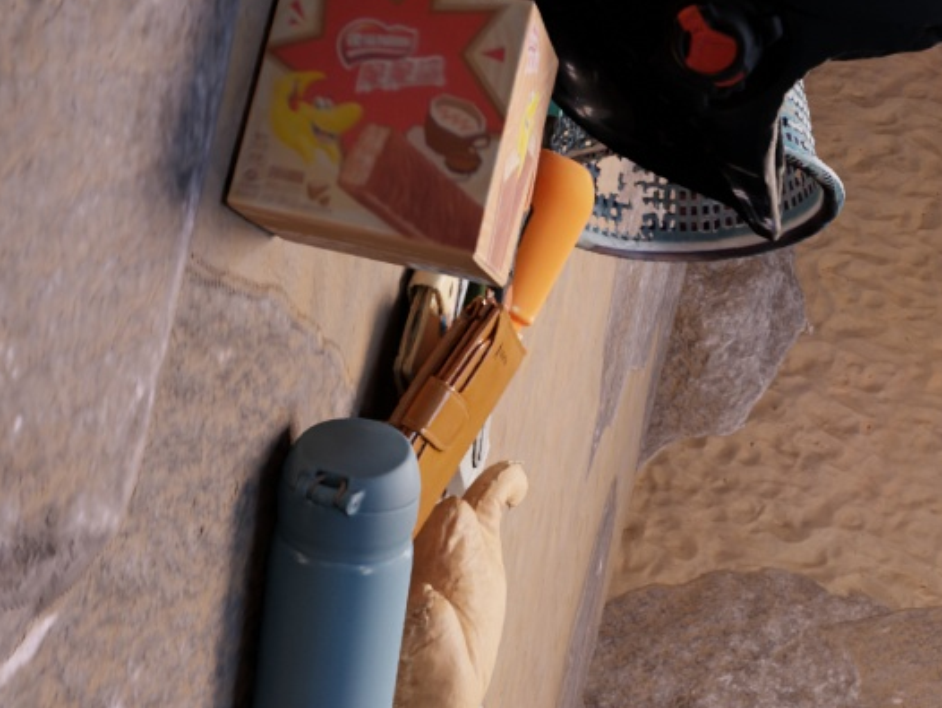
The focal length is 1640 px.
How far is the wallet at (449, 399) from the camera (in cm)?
86.9
